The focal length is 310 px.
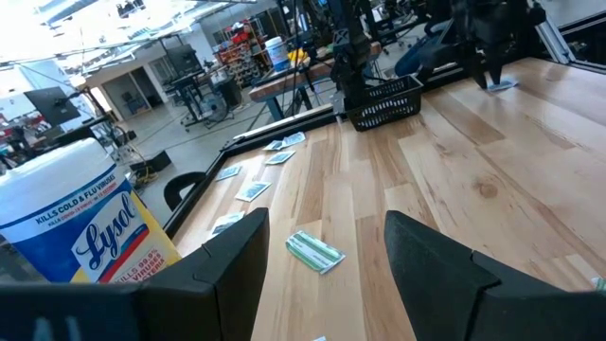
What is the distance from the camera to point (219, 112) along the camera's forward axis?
4.759 m

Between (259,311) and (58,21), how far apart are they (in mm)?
5556

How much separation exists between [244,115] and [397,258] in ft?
14.931

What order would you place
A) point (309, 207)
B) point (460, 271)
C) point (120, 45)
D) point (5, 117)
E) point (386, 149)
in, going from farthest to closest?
point (120, 45) > point (5, 117) > point (386, 149) > point (309, 207) > point (460, 271)

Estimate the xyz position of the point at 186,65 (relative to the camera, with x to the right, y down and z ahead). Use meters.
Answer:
(-1.877, -1.681, 4.794)

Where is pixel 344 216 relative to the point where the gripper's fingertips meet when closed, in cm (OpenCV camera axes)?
(4.1, 3.9, 29.9)

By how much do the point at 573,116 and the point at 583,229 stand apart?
245mm

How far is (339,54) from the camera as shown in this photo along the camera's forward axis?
66.7 centimetres

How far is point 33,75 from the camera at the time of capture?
13.122 ft

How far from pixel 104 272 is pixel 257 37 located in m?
4.940

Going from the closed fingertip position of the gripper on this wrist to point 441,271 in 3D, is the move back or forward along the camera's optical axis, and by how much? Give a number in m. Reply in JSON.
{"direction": "back", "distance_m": 0.037}

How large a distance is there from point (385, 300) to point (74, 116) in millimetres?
4241

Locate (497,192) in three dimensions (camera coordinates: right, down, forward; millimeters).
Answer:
(217, 22, 344)

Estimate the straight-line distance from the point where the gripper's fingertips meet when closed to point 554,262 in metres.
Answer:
0.243

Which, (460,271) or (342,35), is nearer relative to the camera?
(460,271)

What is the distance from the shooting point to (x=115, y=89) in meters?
4.849

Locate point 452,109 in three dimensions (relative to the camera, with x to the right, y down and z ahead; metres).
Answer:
(0.287, -0.124, 0.598)

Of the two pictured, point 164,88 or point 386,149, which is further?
point 164,88

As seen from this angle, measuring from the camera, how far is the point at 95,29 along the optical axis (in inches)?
172.64

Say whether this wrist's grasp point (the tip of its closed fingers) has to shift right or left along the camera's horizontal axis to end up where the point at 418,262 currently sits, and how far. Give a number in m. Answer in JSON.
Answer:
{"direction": "right", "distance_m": 0.021}

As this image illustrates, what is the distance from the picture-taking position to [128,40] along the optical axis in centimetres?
458.9

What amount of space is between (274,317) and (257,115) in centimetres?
395.0

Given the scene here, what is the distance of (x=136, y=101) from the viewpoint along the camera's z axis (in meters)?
5.034

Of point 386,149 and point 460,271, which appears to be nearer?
point 460,271

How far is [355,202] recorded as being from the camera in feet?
1.409

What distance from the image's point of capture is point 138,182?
3.710 m

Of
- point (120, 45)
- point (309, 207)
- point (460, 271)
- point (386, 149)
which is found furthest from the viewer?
point (120, 45)
